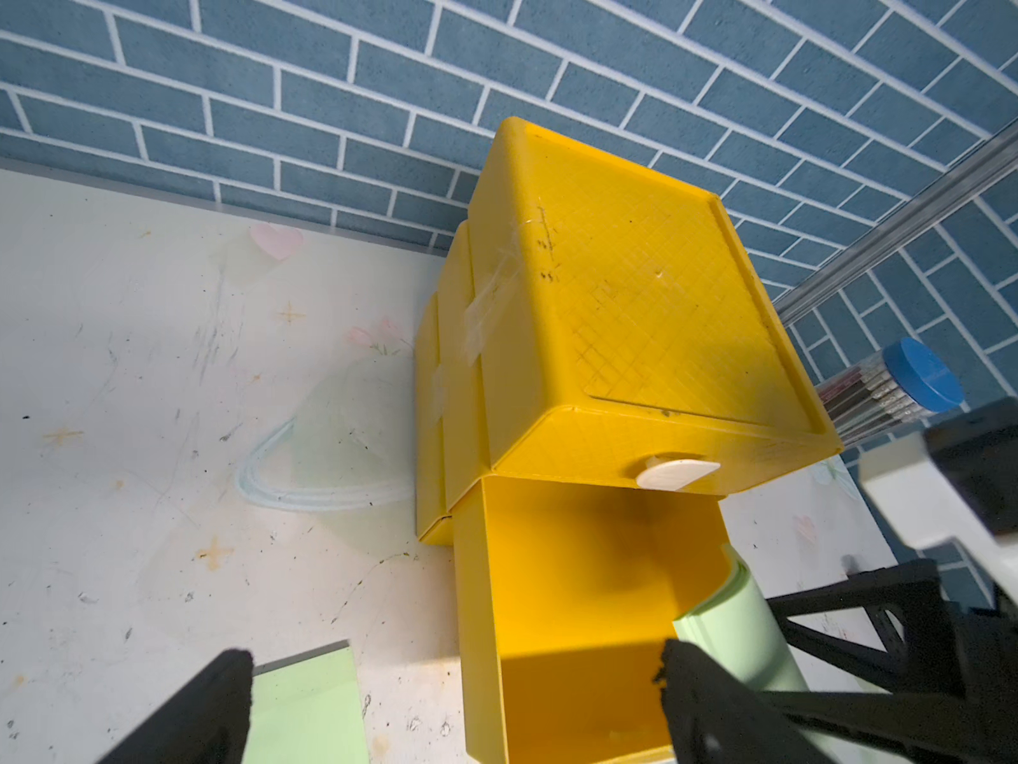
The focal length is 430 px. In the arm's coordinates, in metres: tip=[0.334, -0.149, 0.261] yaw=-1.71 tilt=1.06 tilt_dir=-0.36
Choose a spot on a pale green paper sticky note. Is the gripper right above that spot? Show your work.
Pale green paper sticky note: at (306, 722)
Where the gripper would land: (325, 677)
Gap right in the image ~ -0.009 m
Gap up in the image ~ -0.024 m
Image right, in the arm's axes = (cos(yaw), sin(yaw)) = (cos(-1.71), sin(-1.71)) = (-0.139, -0.990)
Image up, in the arm's axes = (-sin(yaw), cos(yaw)) = (0.990, -0.139)
Move = gap right * image right + gap up * image up = -0.009 * (-0.139, -0.990) + (-0.024) * (0.990, -0.139) = (-0.023, 0.012) m
Goal = tip + move = (0.334, -0.149) + (-0.023, 0.012) = (0.311, -0.137) m
Distance to move = sqrt((-0.023)**2 + 0.012**2) = 0.026 m
Lined up (within 0.02 m)? 0.026 >= 0.02, so no
